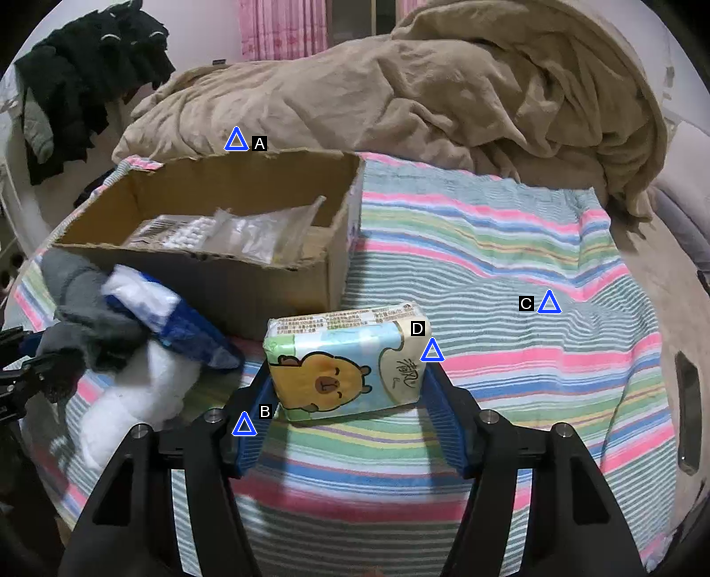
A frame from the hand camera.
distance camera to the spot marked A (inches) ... 14.8
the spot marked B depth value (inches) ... 2.9
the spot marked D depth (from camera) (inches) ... 5.8
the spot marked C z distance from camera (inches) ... 6.6
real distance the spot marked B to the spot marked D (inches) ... 4.3
